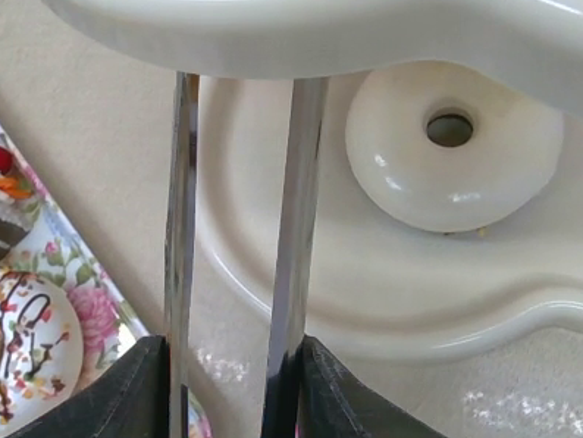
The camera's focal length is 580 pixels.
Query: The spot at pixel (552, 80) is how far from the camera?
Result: 0.082 m
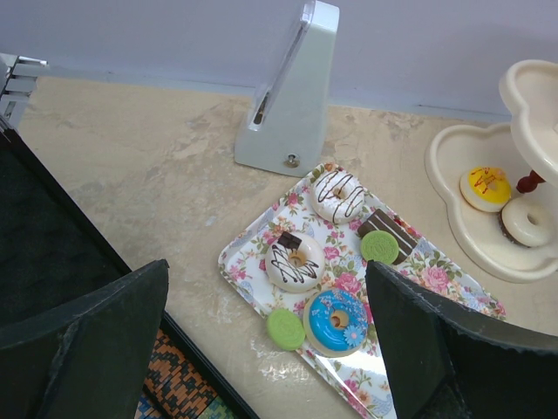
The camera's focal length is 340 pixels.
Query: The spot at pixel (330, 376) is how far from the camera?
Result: 0.350 m
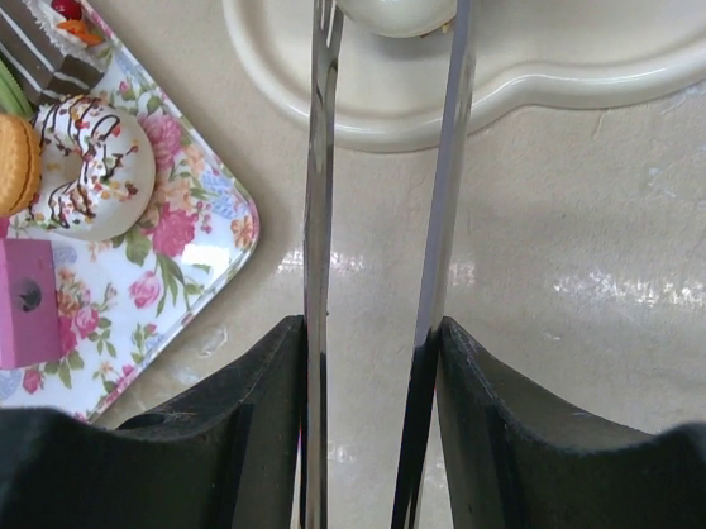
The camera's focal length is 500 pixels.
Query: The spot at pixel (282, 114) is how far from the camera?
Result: 0.241 m
